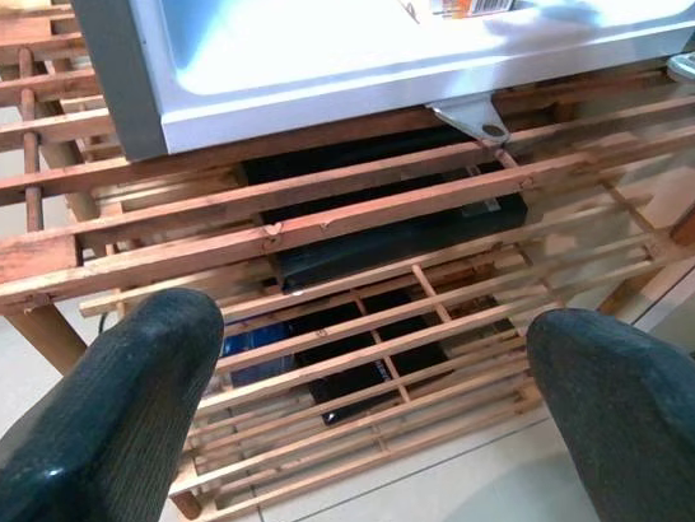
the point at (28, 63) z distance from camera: 340 millimetres
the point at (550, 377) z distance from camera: 97 millimetres
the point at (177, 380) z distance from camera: 79 millimetres
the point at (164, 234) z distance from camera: 265 millimetres
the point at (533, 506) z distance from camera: 814 millimetres
